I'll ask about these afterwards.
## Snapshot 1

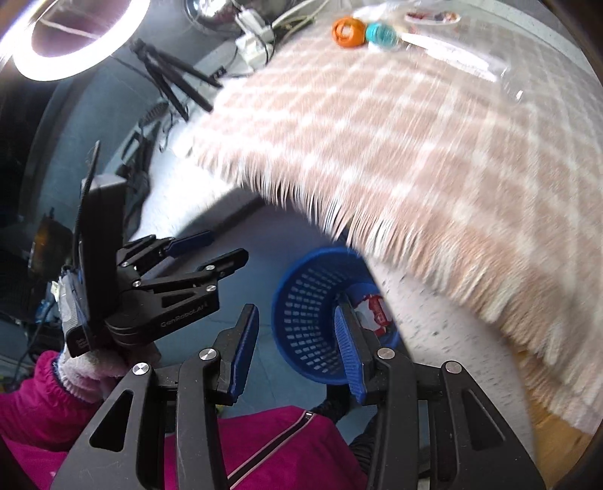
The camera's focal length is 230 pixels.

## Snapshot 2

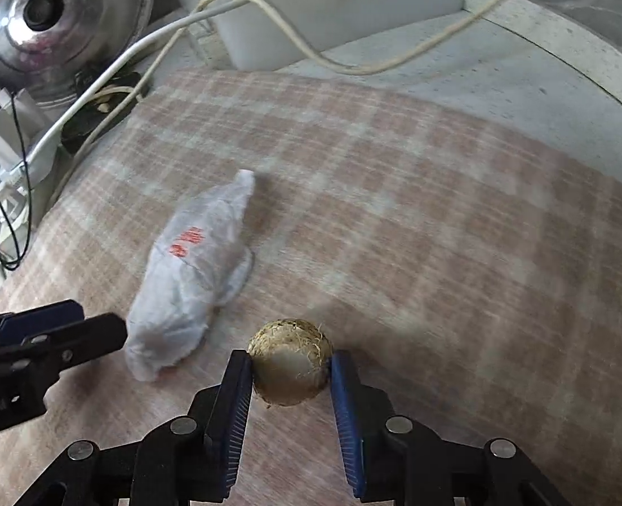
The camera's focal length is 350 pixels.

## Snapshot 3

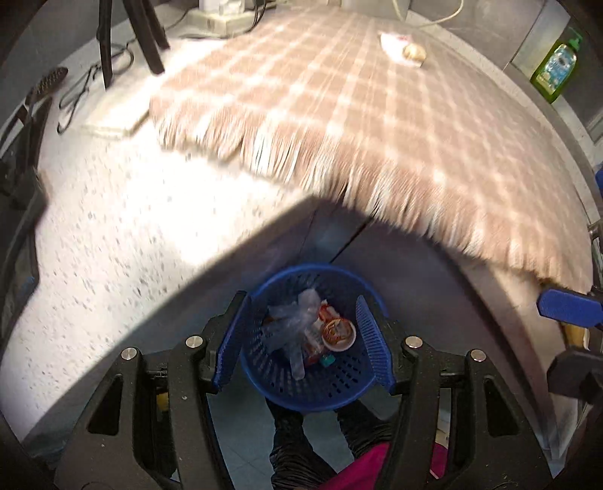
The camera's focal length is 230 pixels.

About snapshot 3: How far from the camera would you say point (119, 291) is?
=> 10.1 cm.
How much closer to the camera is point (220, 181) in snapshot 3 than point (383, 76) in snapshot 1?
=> 4.6 cm.
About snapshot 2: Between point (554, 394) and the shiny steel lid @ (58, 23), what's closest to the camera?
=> Point (554, 394).
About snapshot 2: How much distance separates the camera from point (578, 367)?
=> 11.2 cm.
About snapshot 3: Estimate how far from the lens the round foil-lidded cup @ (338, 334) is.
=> 49.5 cm.
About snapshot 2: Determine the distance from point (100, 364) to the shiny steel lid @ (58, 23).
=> 44.8 cm.
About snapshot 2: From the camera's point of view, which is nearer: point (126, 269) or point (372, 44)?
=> Point (126, 269).
